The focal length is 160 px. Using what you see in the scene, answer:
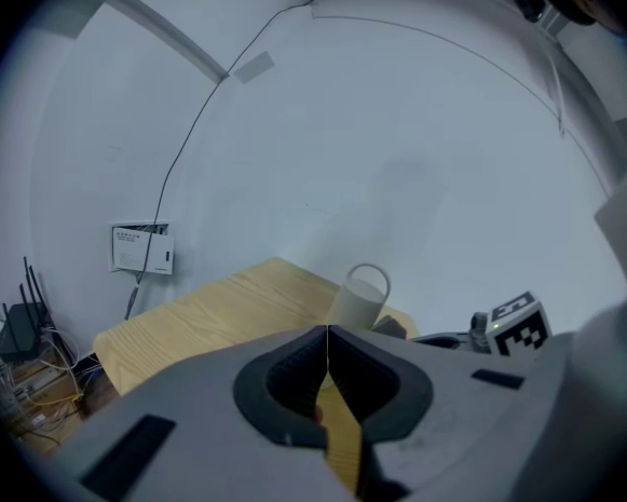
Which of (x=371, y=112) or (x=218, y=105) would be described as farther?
(x=218, y=105)

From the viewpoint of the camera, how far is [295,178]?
0.598 meters

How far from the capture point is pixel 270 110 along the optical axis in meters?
0.573

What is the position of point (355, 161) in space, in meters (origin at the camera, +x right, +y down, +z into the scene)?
(0.150, -0.326, 0.528)

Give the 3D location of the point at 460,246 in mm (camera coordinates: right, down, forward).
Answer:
(544, -10, 473)

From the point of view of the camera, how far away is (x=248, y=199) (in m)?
0.664

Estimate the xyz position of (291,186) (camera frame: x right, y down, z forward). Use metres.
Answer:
(-0.086, -0.253, 0.606)

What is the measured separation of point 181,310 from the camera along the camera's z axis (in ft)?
0.819

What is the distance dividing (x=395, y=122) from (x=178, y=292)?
4.580 feet

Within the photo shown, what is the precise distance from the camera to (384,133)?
1.575ft

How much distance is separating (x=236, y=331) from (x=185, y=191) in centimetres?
79.8

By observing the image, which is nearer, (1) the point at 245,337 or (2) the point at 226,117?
(1) the point at 245,337

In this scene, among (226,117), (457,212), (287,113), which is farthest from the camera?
(226,117)

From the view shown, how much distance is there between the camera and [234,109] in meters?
0.610

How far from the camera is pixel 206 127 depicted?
64.4cm

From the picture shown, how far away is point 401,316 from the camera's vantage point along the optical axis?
53.9 centimetres

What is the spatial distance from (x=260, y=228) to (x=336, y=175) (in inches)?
14.73

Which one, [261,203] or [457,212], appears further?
[261,203]

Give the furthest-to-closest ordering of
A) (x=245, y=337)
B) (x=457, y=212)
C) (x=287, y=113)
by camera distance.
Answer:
(x=287, y=113), (x=457, y=212), (x=245, y=337)

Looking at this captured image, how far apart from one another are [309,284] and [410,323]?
0.399m

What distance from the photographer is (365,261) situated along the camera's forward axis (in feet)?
1.907

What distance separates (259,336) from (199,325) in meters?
0.109

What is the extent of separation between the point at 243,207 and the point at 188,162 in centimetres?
39.6
